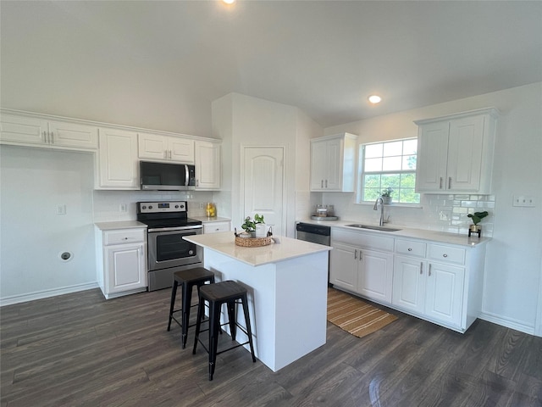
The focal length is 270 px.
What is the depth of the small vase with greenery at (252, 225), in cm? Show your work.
Endpoints: (241, 226), (266, 226)
True span ≈ 22.5 cm
Apparent span = 266 - 241 = 25 px
Depth = focal length × true span / apparent span = 270 × 22.5 / 25 = 243.0 cm
